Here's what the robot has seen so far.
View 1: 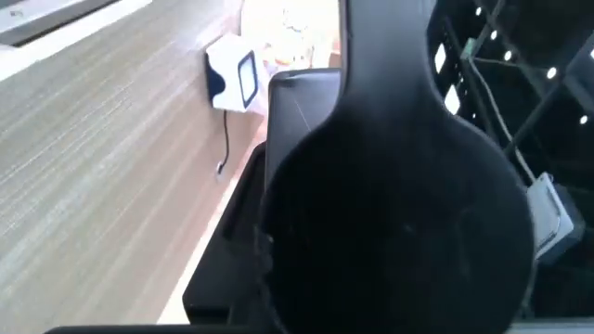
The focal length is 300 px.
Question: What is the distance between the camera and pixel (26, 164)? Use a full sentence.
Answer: The camera sees pixel (26, 164) at a depth of 23.7 centimetres.

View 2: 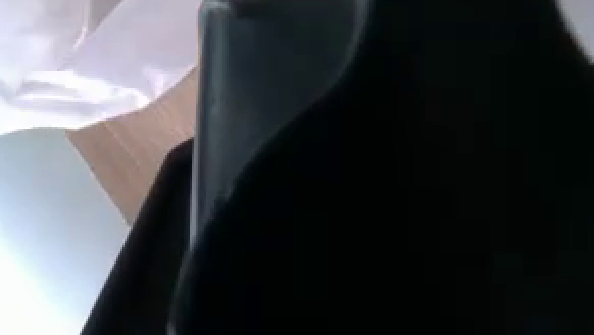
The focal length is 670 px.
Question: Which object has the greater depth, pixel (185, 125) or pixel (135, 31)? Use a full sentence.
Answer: Of the pair pixel (185, 125) and pixel (135, 31), the one farther out is pixel (185, 125).

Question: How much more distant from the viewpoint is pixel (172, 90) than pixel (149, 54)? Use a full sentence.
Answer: Seen from the camera, pixel (172, 90) lies further off than pixel (149, 54) by about 9.8 centimetres.

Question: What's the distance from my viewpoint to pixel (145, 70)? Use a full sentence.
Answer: The depth of pixel (145, 70) is 25.4 centimetres.

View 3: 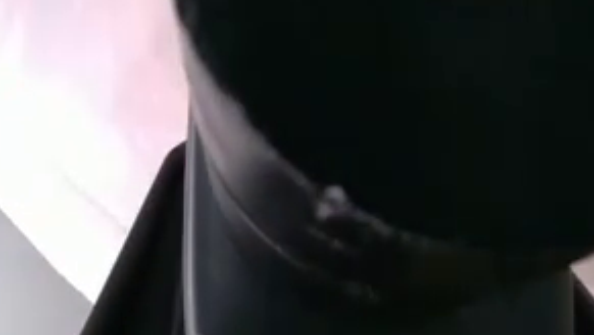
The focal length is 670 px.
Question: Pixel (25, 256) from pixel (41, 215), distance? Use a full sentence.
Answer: As the crow flies, pixel (25, 256) to pixel (41, 215) is 122.9 centimetres.

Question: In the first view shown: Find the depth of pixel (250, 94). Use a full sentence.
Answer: The estimated depth of pixel (250, 94) from the camera is 57.0 centimetres.

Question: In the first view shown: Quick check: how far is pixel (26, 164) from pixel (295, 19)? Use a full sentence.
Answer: As the crow flies, pixel (26, 164) to pixel (295, 19) is 59.7 centimetres.

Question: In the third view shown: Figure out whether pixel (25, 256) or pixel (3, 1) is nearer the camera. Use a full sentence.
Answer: Looking at pixel (3, 1) and pixel (25, 256), the camera sits closer to pixel (3, 1).

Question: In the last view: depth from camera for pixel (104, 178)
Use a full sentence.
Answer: In camera coordinates, pixel (104, 178) has a depth of 19.3 centimetres.

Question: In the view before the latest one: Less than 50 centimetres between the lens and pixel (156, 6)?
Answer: Yes

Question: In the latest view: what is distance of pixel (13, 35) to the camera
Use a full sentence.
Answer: The distance from the camera to pixel (13, 35) is 19.0 centimetres.

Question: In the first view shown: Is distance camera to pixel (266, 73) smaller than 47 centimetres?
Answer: No

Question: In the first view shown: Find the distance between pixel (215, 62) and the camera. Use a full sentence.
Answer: From the lens, pixel (215, 62) is about 50.0 centimetres away.

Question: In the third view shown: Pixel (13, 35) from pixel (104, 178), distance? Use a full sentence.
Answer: Measured in 3D, the distance from pixel (13, 35) to pixel (104, 178) is 4.9 centimetres.

